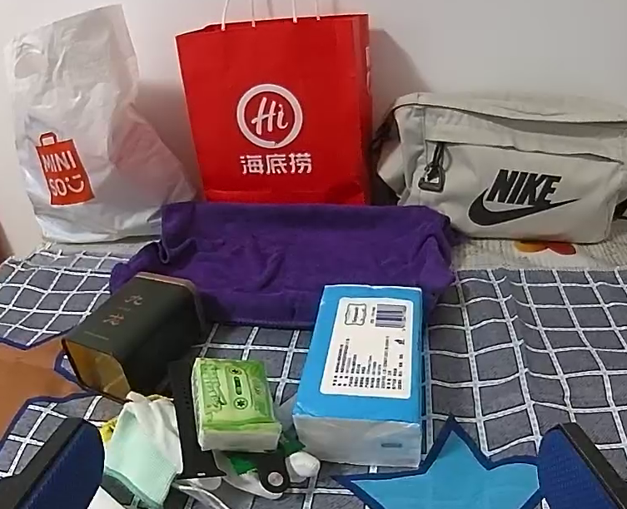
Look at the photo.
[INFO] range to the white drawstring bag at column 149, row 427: 334 millimetres
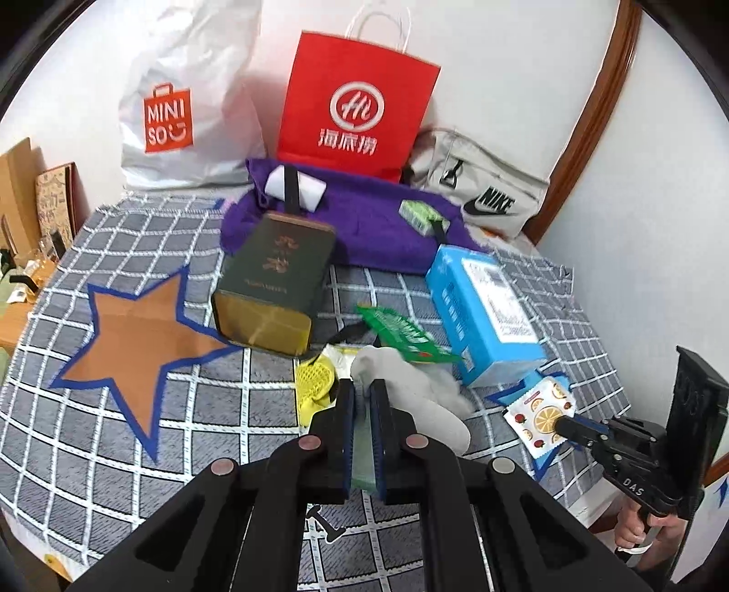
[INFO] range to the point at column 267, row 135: 444 millimetres
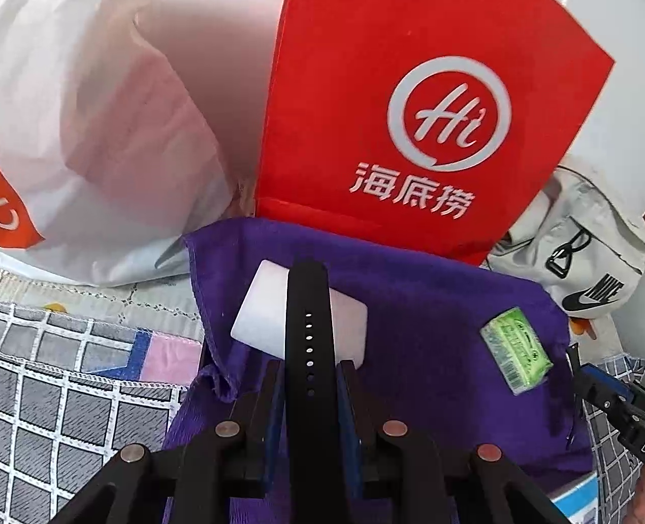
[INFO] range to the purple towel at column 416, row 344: 239 millimetres
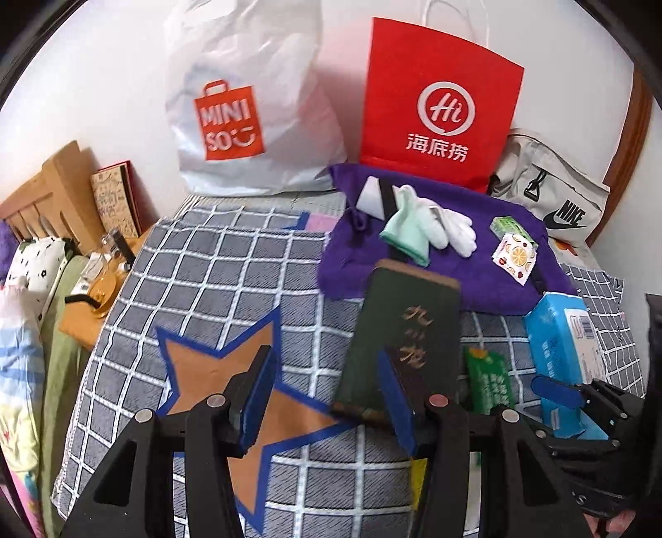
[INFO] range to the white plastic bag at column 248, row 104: 211 millimetres
